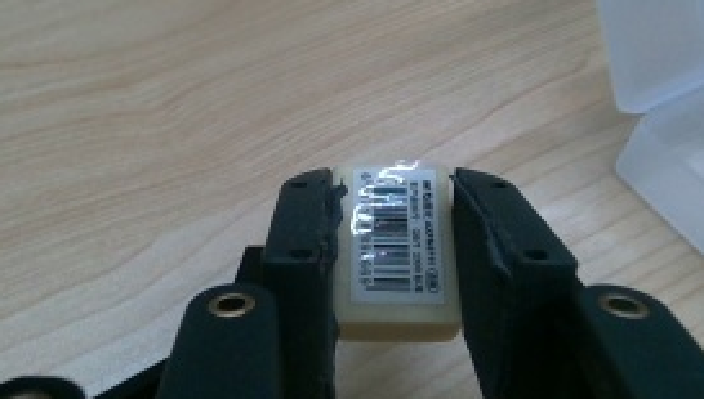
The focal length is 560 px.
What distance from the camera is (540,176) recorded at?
168 millimetres

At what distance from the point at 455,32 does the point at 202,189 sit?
4.34 inches

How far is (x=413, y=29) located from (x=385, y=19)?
0.47 inches

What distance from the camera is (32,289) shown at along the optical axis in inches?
5.49

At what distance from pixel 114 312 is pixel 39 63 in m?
0.103

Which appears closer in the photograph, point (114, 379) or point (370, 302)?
point (370, 302)

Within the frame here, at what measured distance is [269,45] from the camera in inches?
7.77

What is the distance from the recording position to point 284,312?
0.253 ft

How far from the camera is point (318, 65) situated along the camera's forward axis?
0.193m

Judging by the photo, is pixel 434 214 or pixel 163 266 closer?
pixel 434 214

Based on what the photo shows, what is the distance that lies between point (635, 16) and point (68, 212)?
164 mm

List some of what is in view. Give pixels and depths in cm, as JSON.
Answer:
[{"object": "small cream eraser", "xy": [395, 256], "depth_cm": 8.8}, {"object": "wooden table", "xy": [50, 68], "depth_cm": 18.6}]

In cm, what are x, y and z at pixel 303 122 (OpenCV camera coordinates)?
(-1.6, -2.5, 17.7)

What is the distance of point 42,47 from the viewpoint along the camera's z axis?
19.3 centimetres

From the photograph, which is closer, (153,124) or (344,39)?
(153,124)

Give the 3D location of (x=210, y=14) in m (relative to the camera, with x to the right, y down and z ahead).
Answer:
(-0.053, -0.070, 0.206)

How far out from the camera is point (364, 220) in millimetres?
93

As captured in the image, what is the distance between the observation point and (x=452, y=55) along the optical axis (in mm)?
198
